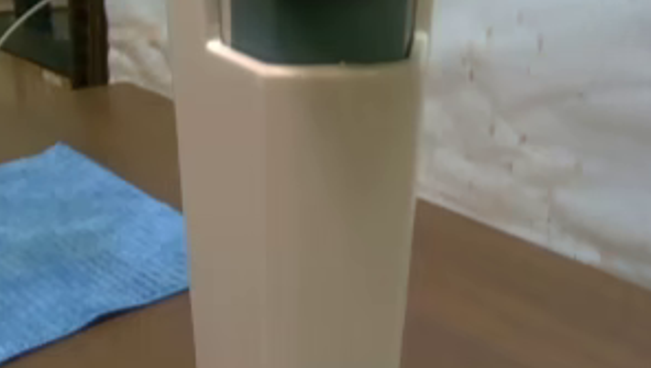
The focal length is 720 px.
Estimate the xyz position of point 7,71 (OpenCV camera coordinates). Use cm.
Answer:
(-56.9, -20.0, 127.8)

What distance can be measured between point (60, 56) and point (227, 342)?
118.4cm

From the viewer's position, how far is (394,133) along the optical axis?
0.06 m

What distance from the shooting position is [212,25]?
0.06 metres

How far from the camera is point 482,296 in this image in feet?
1.65

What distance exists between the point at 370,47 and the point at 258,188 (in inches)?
0.59

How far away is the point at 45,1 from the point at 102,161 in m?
0.75

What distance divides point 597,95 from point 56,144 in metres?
0.52

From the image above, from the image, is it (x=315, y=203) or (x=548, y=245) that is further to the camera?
(x=548, y=245)

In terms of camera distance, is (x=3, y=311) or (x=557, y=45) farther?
(x=557, y=45)

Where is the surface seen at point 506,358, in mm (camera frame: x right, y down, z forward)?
(111, 107, 439)

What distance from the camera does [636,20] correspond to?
19.67 inches

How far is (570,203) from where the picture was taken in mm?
558

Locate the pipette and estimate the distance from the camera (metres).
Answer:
[306, 269], 0.064 metres

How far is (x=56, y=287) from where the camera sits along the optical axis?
0.48 meters

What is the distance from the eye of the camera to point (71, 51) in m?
1.04

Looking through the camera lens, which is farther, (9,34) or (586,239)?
(9,34)

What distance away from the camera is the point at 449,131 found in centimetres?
62.5
